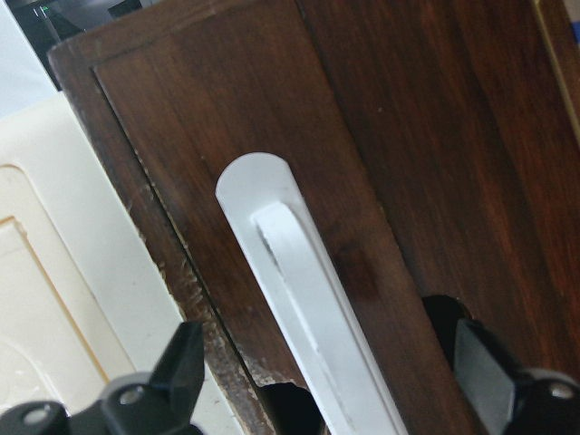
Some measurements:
Estimate the distance from the camera to the spot at pixel (517, 146). Round it.
Answer: Roughly 19 cm
I'm trying to figure out if the spot at pixel (341, 297) or the spot at pixel (430, 300) is closer to the camera. Which?
Answer: The spot at pixel (341, 297)
how far the spot at pixel (517, 146) from the spot at pixel (430, 300)
Round it.
Answer: Roughly 8 cm
Camera distance of the spot at pixel (107, 315)? Round it.
Answer: Roughly 17 cm
Check whether the distance from the camera to the spot at pixel (391, 137) is below 8.5 cm.
Answer: Nope
Can you tell how far the spot at pixel (378, 349) is from the camera? Round it.
Answer: Roughly 18 cm
